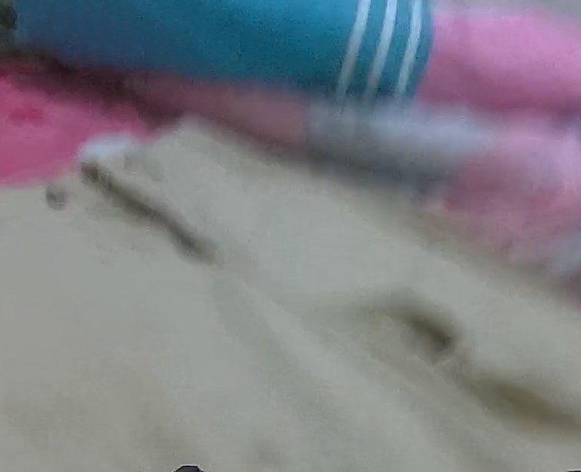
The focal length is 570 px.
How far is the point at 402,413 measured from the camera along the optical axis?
8.93 inches

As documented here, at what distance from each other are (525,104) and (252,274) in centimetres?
36.8

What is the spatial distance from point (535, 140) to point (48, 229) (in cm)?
42.5

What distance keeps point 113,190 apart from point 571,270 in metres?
0.38

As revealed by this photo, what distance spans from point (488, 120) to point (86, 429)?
46.4 centimetres

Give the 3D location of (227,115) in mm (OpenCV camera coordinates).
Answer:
(-60, -114, 527)

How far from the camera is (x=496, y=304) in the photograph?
1.270 feet

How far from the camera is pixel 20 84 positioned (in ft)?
1.83

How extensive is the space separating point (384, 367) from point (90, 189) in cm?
22.0

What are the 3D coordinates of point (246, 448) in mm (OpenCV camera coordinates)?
(-16, 71, 184)

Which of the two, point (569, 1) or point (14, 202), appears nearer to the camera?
point (14, 202)

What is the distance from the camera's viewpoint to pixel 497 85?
510 mm

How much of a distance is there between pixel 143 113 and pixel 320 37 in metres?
0.19

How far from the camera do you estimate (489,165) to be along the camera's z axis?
1.592 ft

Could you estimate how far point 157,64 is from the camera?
53.0 cm

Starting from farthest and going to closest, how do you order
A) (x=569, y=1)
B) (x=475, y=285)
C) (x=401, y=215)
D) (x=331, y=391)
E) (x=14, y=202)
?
(x=569, y=1), (x=401, y=215), (x=475, y=285), (x=14, y=202), (x=331, y=391)

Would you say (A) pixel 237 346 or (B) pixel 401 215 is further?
(B) pixel 401 215

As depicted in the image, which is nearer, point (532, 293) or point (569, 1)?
point (532, 293)

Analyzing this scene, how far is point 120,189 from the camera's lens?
35.5 centimetres

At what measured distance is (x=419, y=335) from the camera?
0.911ft

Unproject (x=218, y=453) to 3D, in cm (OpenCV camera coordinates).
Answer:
(-2.5, 7.0, 17.8)

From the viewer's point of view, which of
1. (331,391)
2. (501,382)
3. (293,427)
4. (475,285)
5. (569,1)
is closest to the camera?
(293,427)

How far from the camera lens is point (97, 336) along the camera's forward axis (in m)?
0.21
